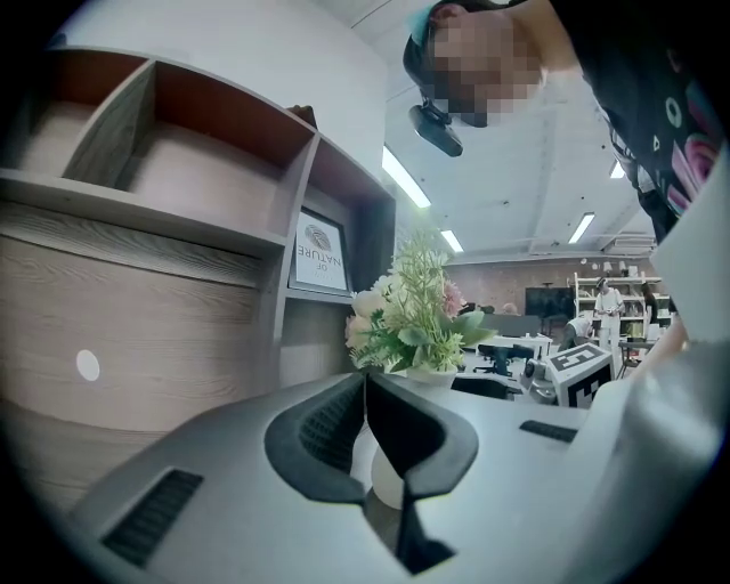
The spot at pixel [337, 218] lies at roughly 471 mm from the camera.
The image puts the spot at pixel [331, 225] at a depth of 437 mm.
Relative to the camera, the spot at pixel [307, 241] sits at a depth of 367 mm.
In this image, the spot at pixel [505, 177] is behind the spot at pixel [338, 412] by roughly 2135 mm.
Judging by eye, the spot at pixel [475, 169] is 2263 mm from the camera.
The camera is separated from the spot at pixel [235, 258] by 270 mm.
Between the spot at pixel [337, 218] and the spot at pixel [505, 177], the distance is 3574 mm.
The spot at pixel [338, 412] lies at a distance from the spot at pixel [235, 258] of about 322 mm.
